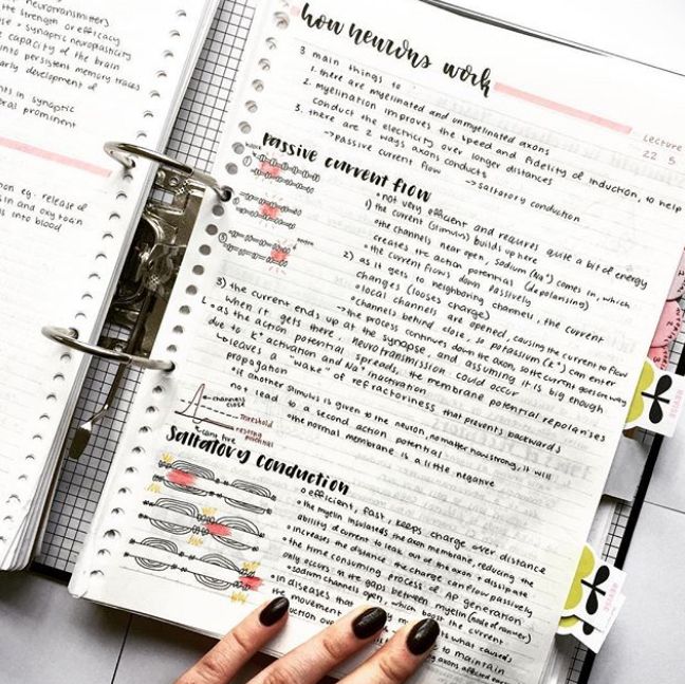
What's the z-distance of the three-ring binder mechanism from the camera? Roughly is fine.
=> Approx. 21 in.
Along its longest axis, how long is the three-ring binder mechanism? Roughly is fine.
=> Approx. 5 in.
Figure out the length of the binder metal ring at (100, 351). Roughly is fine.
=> Approx. 2 in.
